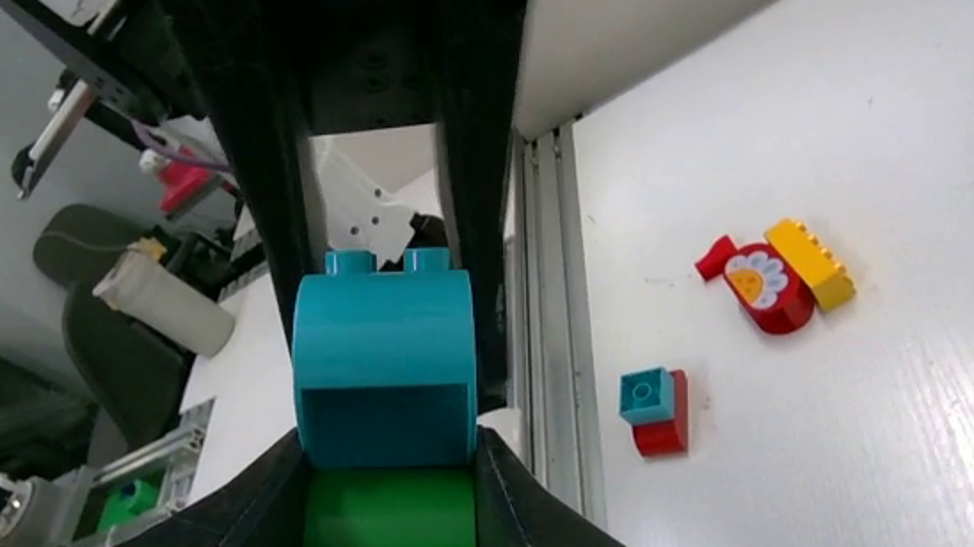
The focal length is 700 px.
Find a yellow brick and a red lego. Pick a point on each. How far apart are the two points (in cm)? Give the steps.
Yellow brick: pixel (825, 276), depth: about 44.2 cm
Red lego: pixel (656, 439), depth: about 48.3 cm
Gap in the image plane: about 14.5 cm
Depth gap = 48.3 - 44.2 = 4.1 cm
Total distance = sqrt(gap in the image plane^2 + depth gap^2) = sqrt(14.5^2 + 4.1^2) = 15.1 cm
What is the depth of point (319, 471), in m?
0.13
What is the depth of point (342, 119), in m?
0.16
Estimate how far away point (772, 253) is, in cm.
47.7
